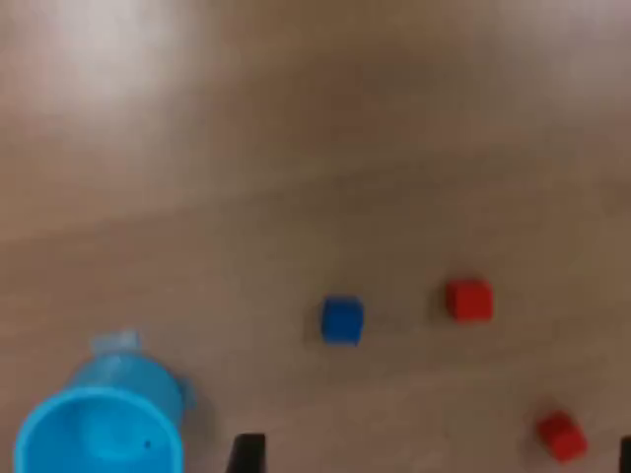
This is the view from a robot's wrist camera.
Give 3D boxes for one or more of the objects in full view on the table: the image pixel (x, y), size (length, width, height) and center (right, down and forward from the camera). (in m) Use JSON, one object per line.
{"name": "blue cube", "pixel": [342, 316], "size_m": [0.029, 0.028, 0.030], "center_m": [0.018, 0.058, 0.426]}
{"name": "red cube", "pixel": [467, 301], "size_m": [0.027, 0.027, 0.026], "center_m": [0.109, 0.044, 0.435]}
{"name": "red cube", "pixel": [563, 439], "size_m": [0.028, 0.023, 0.027], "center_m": [0.187, 0.153, 0.466]}

